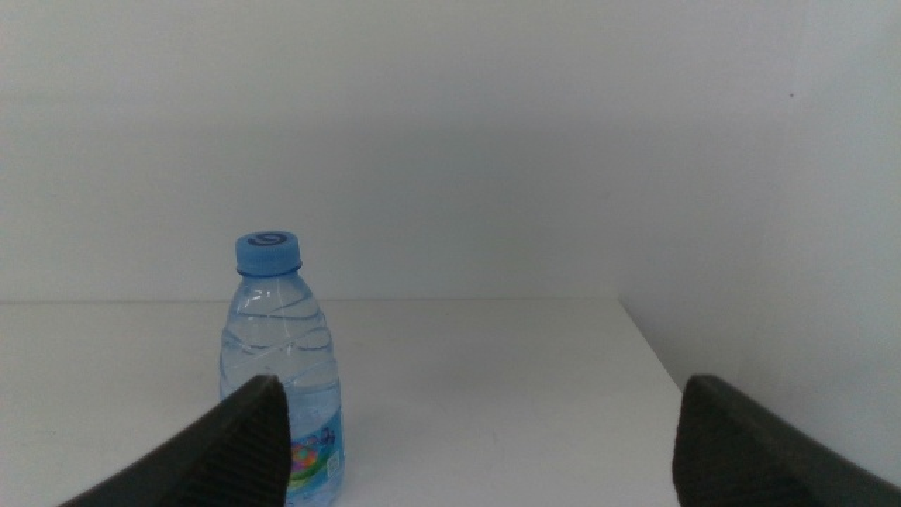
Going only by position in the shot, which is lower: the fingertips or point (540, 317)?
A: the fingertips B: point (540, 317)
A
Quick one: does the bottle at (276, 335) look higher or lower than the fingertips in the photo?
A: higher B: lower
A
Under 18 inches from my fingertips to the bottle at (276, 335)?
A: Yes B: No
A
